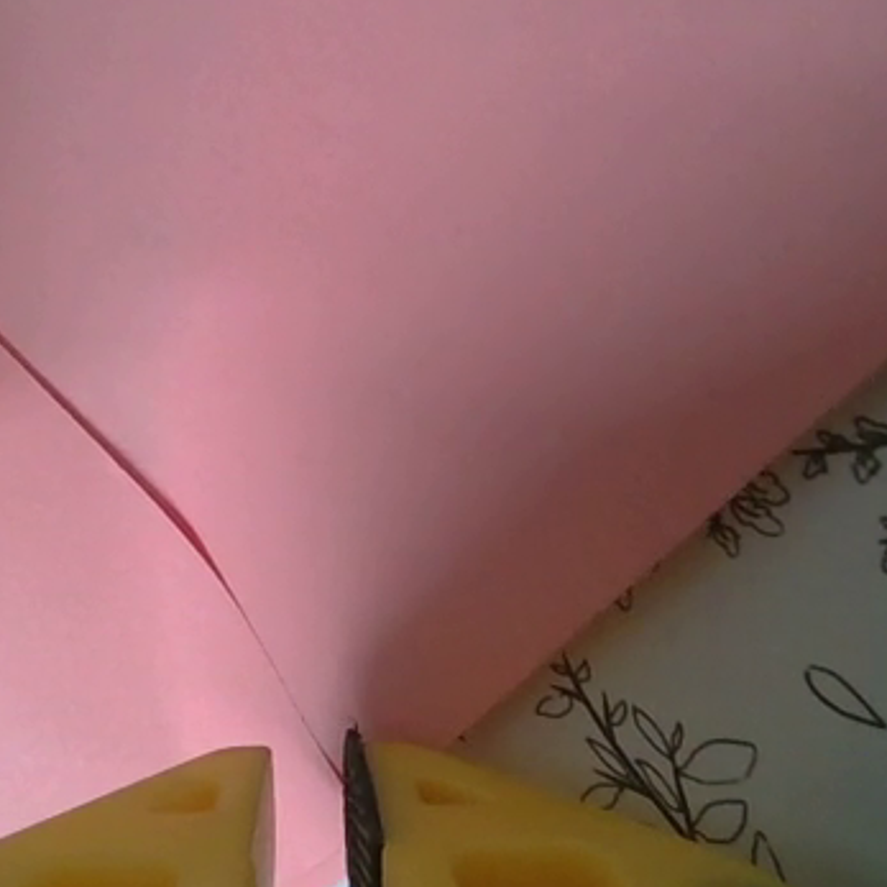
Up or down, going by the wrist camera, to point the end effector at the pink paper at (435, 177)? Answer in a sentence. To face the pink paper at (435, 177) head-on, the arm should shift in its camera frame up.
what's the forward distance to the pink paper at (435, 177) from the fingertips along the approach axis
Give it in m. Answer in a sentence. The gripper's remaining advance to be level with the pink paper at (435, 177) is 0.012 m.
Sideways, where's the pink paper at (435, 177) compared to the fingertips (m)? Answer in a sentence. The left/right displacement of the pink paper at (435, 177) relative to the tool tip is 0.010 m right.
